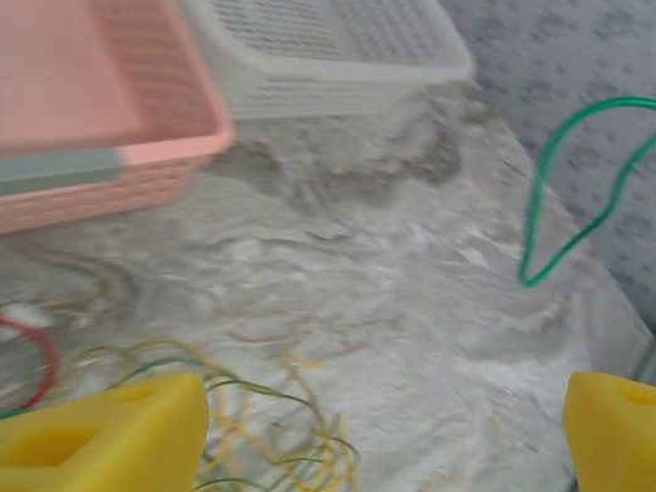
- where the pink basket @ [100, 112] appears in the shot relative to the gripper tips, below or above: Above.
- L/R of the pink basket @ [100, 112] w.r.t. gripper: Left.
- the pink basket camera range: 32.3 cm.
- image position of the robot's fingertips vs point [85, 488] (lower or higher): Higher.
